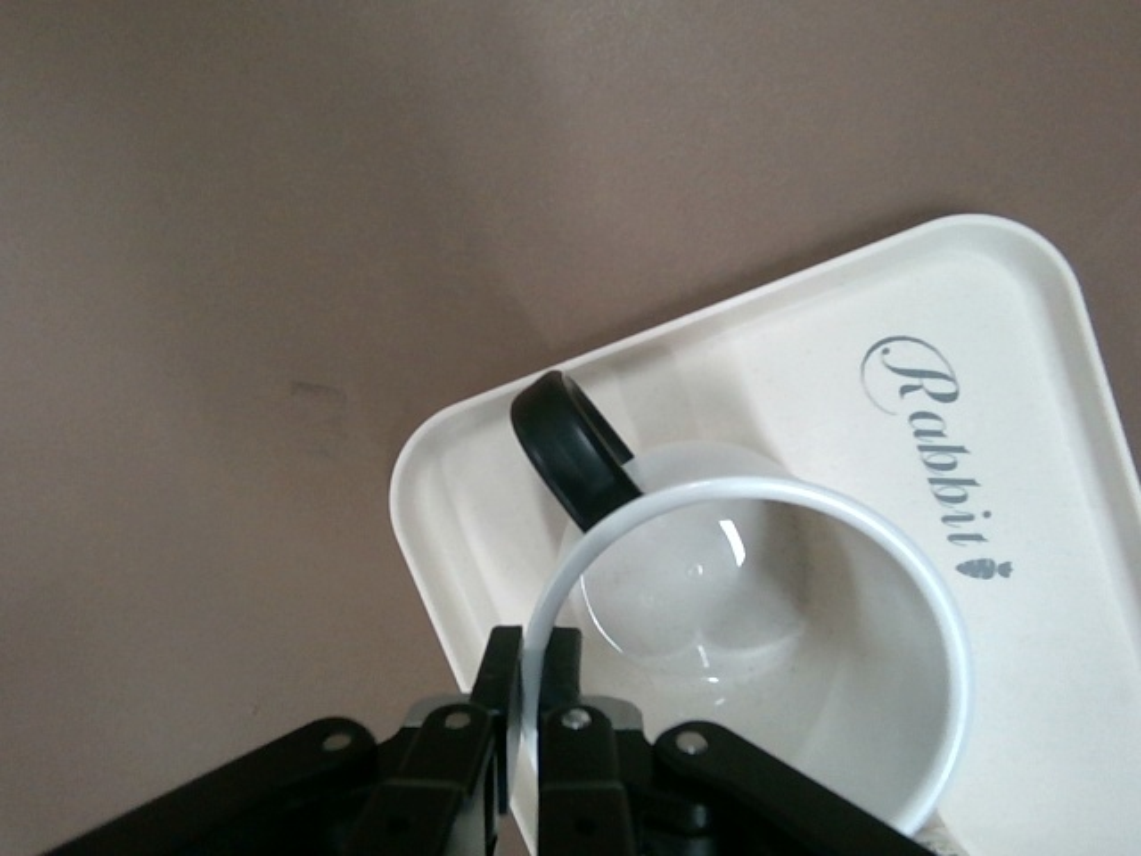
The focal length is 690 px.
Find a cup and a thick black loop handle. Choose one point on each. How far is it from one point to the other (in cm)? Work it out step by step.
Cup: at (751, 598), depth: about 21.7 cm
Thick black loop handle: at (576, 453), depth: about 15.1 cm
Gap in the image plane: about 7.2 cm
Depth gap = 21.7 - 15.1 = 6.6 cm
Distance = sqrt(gap in the image plane^2 + depth gap^2) = sqrt(7.2^2 + 6.6^2) = 9.8 cm
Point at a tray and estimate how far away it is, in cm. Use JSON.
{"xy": [920, 375], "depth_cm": 21.5}
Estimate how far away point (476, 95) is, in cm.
21.6
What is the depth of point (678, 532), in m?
0.219
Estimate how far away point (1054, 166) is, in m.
0.208
